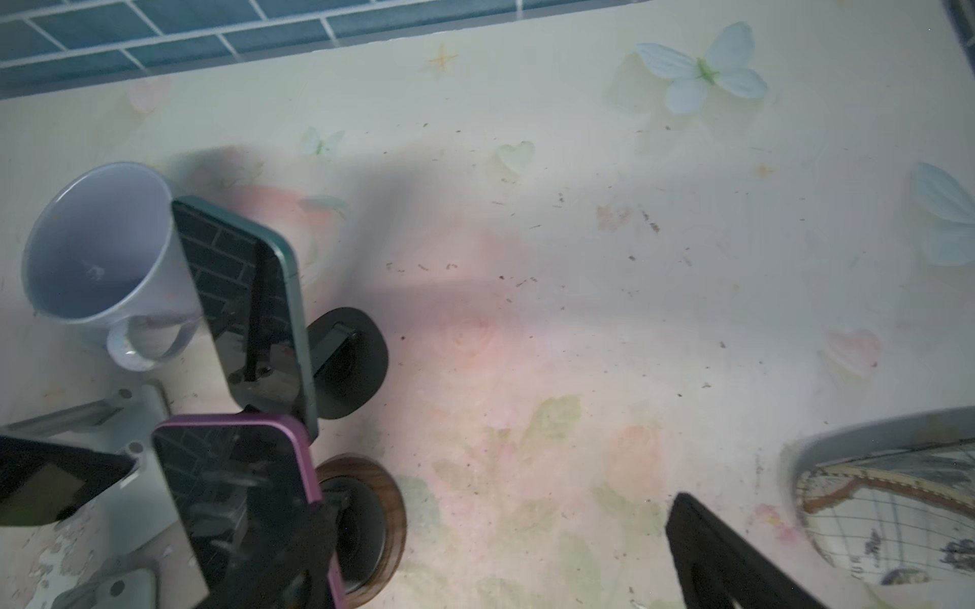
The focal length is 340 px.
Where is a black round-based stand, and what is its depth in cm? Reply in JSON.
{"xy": [350, 356], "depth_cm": 27.9}
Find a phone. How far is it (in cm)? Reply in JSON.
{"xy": [241, 261], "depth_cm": 17.0}
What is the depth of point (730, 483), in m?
0.237
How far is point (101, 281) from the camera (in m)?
0.264
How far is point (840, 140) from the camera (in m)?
0.288
